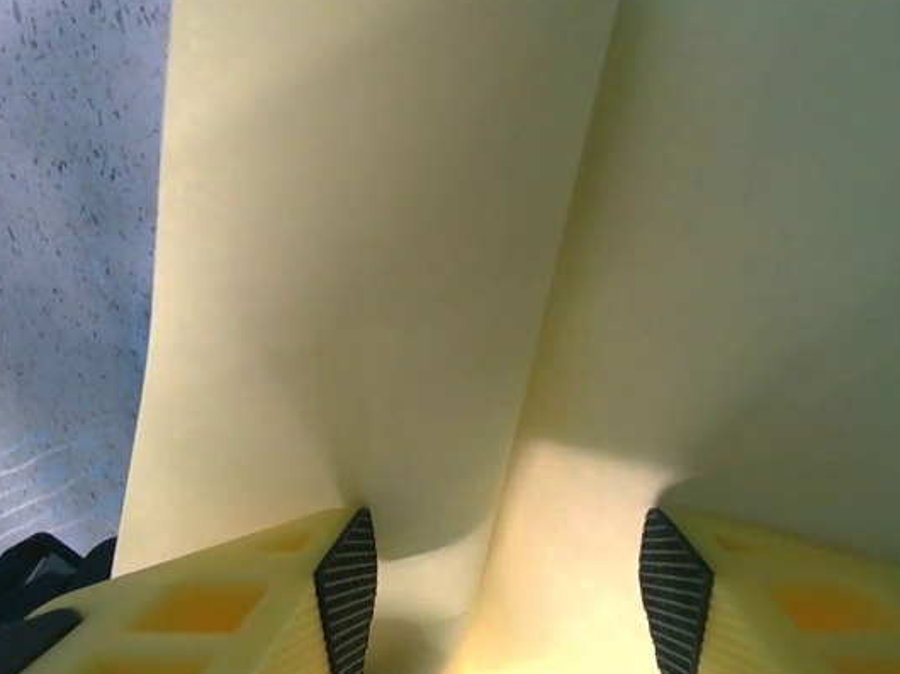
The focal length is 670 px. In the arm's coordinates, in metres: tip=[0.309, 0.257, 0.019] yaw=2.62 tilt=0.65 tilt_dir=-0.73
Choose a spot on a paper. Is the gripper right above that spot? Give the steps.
Paper: at (551, 221)
Going straight down, the gripper lands at: (559, 498)
Offset right in the image ≈ 0.003 m
Offset up in the image ≈ 0.045 m
Image right, in the arm's axes = (cos(yaw), sin(yaw)) = (cos(2.62), sin(2.62)) = (-0.867, 0.498)
Image up, in the arm's axes = (-sin(yaw), cos(yaw)) = (-0.498, -0.867)
Move = offset right * image right + offset up * image up = 0.003 * (-0.867, 0.498) + 0.045 * (-0.498, -0.867) = (-0.025, -0.038) m
Goal = tip + move = (0.309, 0.257) + (-0.025, -0.038) = (0.284, 0.219) m
Length of the move = sqrt((-0.025)^2 + (-0.038)^2) = 0.045 m
Lined up (within 0.02 m)? 0.045 >= 0.02, so no
